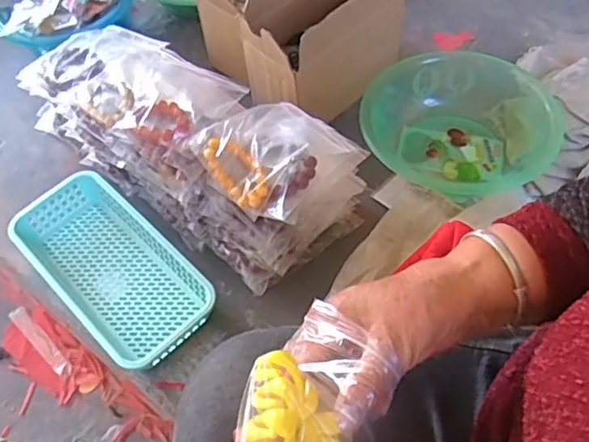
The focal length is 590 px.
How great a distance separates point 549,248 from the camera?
0.35 metres

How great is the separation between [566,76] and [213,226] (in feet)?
1.76

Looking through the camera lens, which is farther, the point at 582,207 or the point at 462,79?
the point at 462,79

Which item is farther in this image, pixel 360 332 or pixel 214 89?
pixel 214 89

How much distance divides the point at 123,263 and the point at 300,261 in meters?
0.22

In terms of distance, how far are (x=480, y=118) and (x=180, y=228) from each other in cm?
43.4

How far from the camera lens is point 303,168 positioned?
0.63 meters

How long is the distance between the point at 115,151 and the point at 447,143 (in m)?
0.43

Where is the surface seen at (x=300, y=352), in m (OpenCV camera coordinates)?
(0.004, 0.080, 0.358)

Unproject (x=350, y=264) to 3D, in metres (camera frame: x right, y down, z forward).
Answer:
(0.063, 0.049, 0.667)

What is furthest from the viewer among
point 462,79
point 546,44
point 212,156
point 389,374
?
point 546,44

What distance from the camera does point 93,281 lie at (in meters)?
0.71

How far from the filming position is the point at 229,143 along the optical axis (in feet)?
2.09

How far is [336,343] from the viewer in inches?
13.55

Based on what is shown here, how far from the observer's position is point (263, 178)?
23.99 inches

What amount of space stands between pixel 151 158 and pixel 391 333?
0.40 metres

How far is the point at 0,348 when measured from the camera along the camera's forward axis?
0.88 metres

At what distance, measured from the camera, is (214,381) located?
16.31 inches

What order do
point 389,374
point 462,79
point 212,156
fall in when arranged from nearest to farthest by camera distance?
point 389,374, point 212,156, point 462,79

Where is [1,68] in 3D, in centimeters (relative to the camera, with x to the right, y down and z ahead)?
(-47.0, -24.4, 93.4)

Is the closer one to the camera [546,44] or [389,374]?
[389,374]

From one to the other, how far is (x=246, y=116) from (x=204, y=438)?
38.3cm

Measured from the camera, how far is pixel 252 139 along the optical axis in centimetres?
63.8
